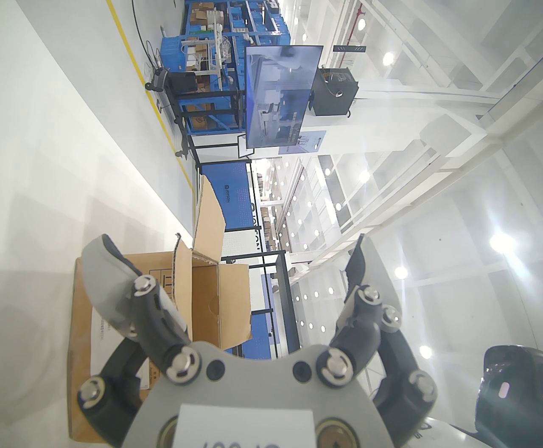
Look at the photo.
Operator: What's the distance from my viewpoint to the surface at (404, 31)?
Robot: Maybe 3.11 meters.
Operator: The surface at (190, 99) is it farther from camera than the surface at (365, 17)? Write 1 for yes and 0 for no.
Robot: 0
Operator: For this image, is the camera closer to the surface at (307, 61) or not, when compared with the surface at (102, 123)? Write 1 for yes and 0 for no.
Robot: 0
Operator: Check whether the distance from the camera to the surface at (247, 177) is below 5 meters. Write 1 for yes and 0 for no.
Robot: 1
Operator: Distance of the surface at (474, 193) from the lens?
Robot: 3.93 meters.
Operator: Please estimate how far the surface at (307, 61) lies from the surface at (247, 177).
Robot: About 2.06 meters.
